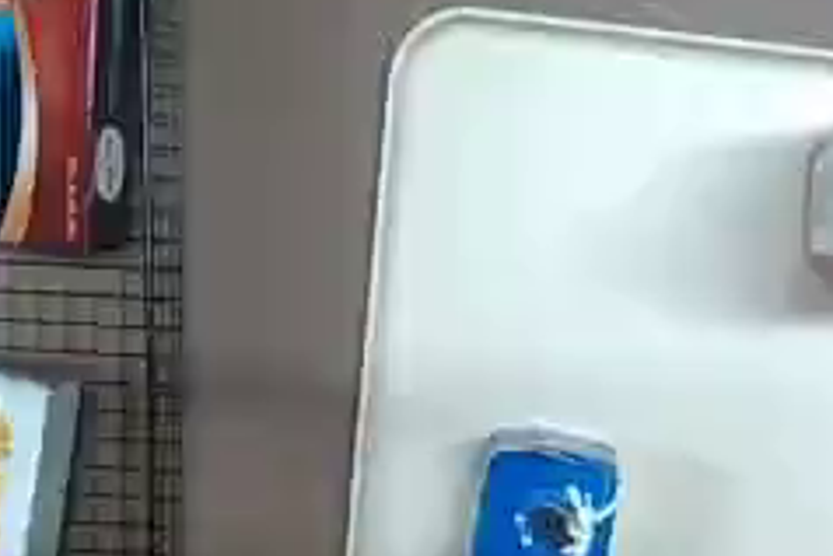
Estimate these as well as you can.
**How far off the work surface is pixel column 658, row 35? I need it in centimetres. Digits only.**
0.0

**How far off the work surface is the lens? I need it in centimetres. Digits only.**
60.3

